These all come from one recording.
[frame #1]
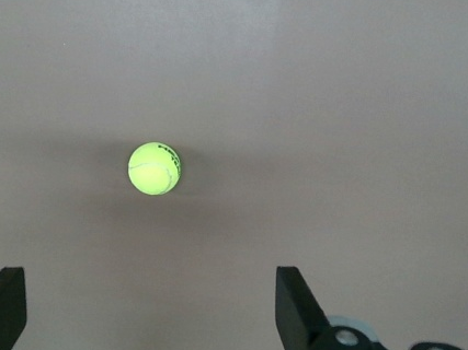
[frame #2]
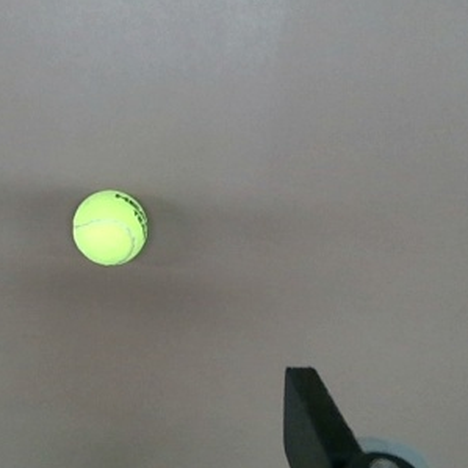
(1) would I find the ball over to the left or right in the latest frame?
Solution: Left
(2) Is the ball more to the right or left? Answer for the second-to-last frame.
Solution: Left
